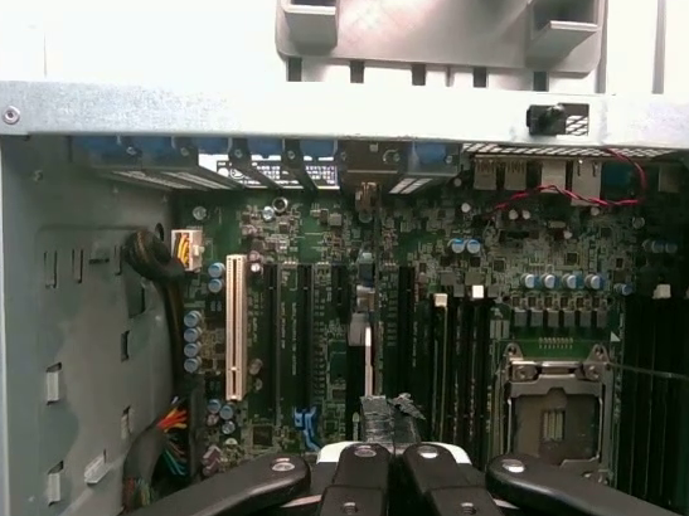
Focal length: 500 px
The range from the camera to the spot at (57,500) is 18.9 cm.
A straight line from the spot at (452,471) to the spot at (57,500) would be 16.4 cm long.
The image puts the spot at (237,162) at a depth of 19.5 cm.
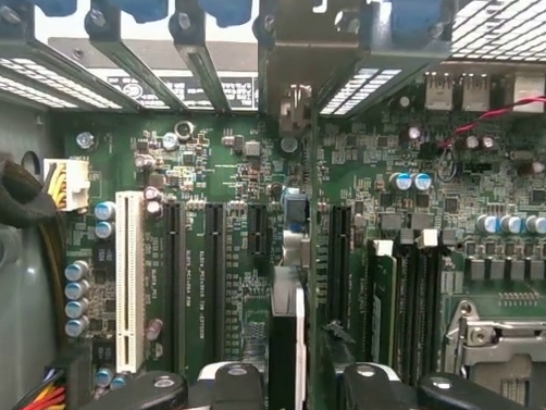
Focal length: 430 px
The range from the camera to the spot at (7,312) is 17.7 cm.
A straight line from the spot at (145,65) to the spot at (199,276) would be 11.7 cm long.
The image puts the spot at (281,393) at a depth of 12.9 cm.
